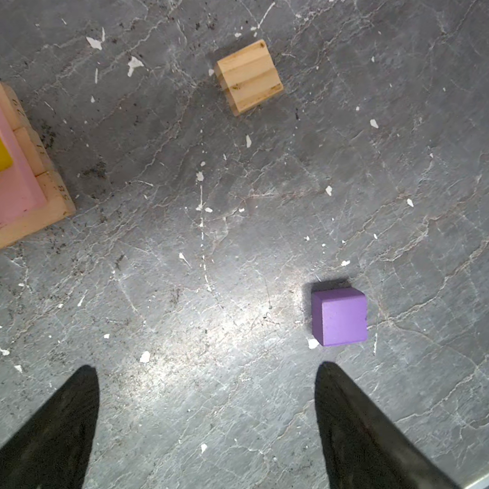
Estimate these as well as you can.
### On screen, relative to the tan cube at pixel 246,72, is the purple cube at pixel 336,306 up or down?
down

### In terms of the image's left and right, which way does the purple cube at pixel 336,306 go to reach the tan cube at pixel 246,72?
left

### In terms of width, is the purple cube at pixel 336,306 smaller than 6.8 cm? Write 1 for yes and 0 for no.
1

### In the robot's view, is the tan cube at pixel 246,72 wider than 6 cm? Write 1 for yes and 0 for no.
0

